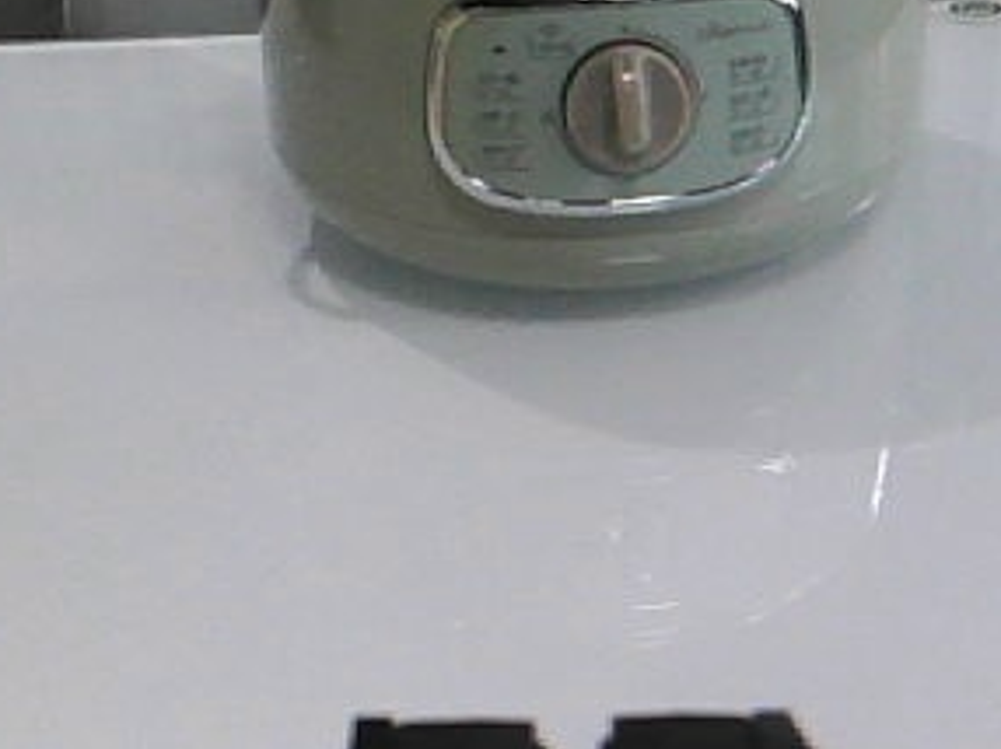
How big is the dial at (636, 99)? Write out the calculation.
True size ~ 4.1 cm
Endpoints: (580, 156), (676, 60)
Size in the image = sqrt((676 - 580)**2 + (156 - 60)**2) = 136 px
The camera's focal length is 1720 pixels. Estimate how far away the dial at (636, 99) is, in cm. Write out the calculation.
Depth = focal length * true size / size in the image = 1720 * 4.1 / 136 = 51.9 cm
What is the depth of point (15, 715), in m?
0.44
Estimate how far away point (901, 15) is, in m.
0.58
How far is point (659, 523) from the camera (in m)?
0.49
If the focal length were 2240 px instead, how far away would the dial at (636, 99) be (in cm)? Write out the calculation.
Depth = focal length * true size / size in the image = 2240 * 4.1 / 136 = 67.5 cm
